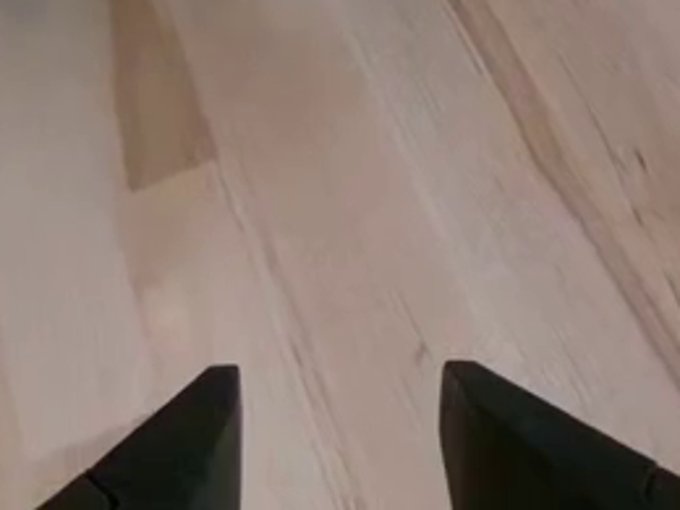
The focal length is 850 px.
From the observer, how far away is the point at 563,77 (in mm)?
254

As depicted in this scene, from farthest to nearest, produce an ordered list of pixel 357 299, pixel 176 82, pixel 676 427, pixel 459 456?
pixel 176 82, pixel 357 299, pixel 676 427, pixel 459 456

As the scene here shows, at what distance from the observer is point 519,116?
0.252 m

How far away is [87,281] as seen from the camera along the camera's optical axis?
0.257 metres

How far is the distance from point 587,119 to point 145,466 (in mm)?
203

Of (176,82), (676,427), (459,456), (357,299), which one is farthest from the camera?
(176,82)

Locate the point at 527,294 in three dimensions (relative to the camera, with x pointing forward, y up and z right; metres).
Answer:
(0.231, -0.010, 0.049)

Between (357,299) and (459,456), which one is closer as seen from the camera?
(459,456)

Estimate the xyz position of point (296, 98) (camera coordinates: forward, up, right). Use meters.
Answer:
(0.268, 0.050, -0.014)

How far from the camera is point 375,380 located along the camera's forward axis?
229 millimetres

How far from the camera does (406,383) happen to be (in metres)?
0.227

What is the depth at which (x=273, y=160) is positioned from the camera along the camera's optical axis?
26.1 cm

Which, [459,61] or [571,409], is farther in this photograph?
[459,61]

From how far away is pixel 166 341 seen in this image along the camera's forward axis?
0.802 feet

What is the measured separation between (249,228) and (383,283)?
44 mm

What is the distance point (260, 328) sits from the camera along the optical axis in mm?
241

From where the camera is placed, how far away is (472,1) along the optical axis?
269 mm

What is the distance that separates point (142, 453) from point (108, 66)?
0.235 meters

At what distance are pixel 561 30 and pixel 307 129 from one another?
82 mm

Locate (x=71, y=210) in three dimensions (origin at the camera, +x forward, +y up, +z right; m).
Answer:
(0.267, 0.014, -0.087)

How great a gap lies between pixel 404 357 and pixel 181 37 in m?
0.136

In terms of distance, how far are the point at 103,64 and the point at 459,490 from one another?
232 mm

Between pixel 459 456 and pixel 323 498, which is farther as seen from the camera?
pixel 323 498
